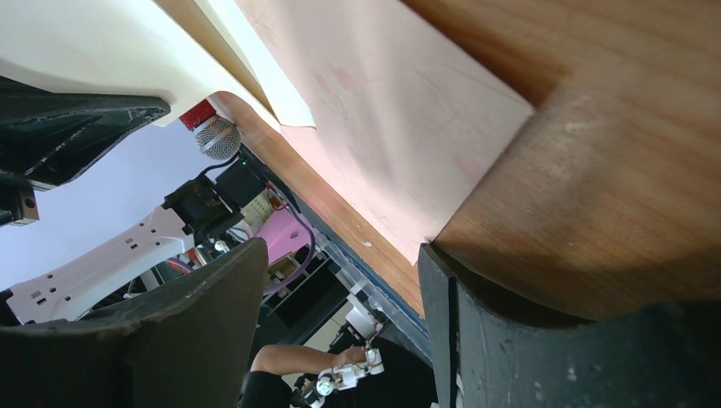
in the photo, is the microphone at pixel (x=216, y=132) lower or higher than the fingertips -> higher
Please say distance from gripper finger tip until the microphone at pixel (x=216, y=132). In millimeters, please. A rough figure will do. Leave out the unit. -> 324
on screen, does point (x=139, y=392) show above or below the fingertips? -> below
